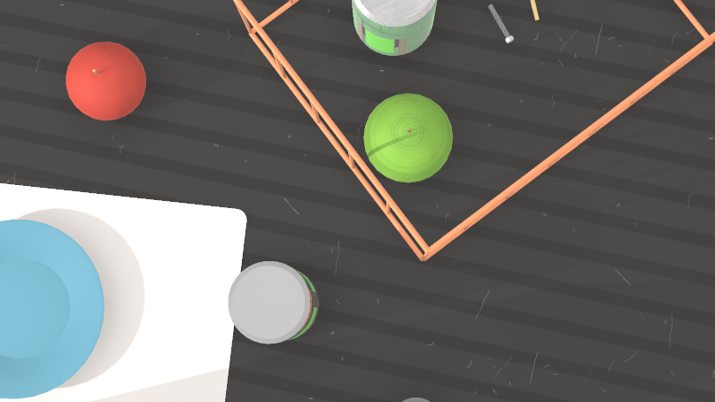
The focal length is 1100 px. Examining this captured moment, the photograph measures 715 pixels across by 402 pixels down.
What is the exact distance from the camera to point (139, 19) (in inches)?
40.47

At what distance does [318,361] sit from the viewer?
991mm

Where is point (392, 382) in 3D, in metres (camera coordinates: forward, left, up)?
(0.988, -0.031, -0.163)

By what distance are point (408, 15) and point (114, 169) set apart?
0.31m

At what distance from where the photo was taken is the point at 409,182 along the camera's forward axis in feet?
3.30

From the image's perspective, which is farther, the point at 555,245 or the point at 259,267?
the point at 555,245

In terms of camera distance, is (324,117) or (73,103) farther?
(73,103)

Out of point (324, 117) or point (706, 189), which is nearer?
point (324, 117)

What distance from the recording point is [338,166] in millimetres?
1009

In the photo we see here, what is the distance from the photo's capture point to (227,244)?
1003 millimetres

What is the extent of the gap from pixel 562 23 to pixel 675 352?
12.45 inches

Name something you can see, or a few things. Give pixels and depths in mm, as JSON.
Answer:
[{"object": "plate", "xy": [24, 308], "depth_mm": 997}, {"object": "can", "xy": [272, 303], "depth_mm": 876}, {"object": "bolt", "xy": [501, 24], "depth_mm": 1014}]

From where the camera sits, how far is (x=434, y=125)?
0.94 metres

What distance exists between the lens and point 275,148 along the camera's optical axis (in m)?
1.01

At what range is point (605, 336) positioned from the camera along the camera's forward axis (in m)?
0.99

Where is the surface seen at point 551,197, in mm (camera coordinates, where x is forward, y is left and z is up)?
(1002, -176, 4)

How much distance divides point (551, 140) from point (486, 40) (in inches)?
4.33

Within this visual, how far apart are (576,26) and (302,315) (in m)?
0.38
